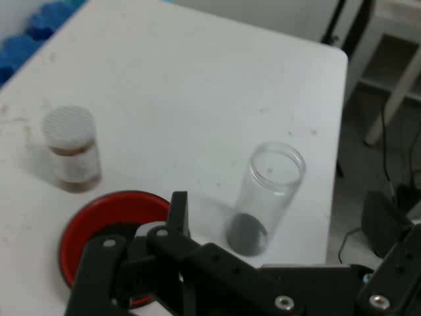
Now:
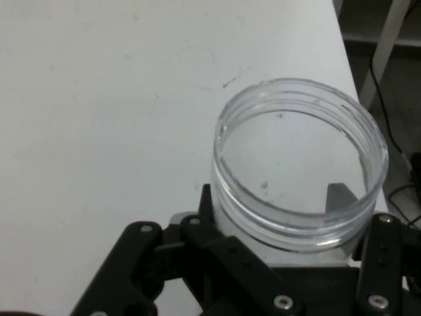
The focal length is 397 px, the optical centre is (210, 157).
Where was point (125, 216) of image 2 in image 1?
[194, 169]
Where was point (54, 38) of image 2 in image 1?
[166, 56]
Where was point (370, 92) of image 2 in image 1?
[378, 130]
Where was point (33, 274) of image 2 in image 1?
[146, 184]
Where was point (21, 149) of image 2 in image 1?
[144, 121]
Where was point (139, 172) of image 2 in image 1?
[204, 148]
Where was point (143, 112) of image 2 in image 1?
[212, 115]
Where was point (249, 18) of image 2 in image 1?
[288, 69]
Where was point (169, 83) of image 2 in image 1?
[229, 101]
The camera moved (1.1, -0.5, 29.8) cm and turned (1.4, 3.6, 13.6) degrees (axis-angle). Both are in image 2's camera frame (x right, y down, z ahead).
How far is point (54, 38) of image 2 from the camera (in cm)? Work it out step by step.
Same point in image 1: (166, 56)
Lens distortion: small
Without the rotation = (166, 56) rotated by (-1.4, -3.6, -13.6) degrees = (119, 81)
Parallax in x = 119 − 54 = 65 px
Pixels from centre = 119 − 210 = -91 px
Depth = (focal length × move right − pixels from centre × move ahead) ÷ parallax = (397 × 1.1 − (-91) × 29.8) ÷ 65 = (436.7 − (-2711.8)) ÷ 65 = 3148.5 ÷ 65 = 48.4 cm
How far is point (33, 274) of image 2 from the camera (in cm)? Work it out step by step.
Same point in image 1: (146, 184)
Lens distortion: small
Without the rotation = (146, 184) rotated by (-1.4, -3.6, -13.6) degrees = (130, 212)
Parallax in x = 130 − 33 = 97 px
Pixels from centre = 130 − 210 = -80 px
Depth = (focal length × move right − pixels from centre × move ahead) ÷ parallax = (397 × 1.1 − (-80) × 29.8) ÷ 97 = (436.7 − (-2384)) ÷ 97 = 2820.7 ÷ 97 = 29.1 cm
